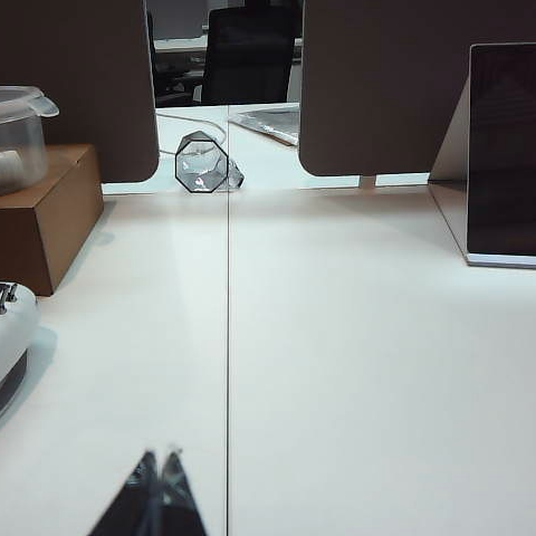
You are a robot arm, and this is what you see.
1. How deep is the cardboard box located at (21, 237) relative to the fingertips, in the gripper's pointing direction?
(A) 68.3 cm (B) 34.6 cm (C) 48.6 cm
B
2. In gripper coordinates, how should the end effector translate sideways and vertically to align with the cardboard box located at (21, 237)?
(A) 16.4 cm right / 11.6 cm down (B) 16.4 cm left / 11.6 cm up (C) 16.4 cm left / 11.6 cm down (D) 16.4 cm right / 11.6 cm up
C
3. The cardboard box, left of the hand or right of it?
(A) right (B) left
B
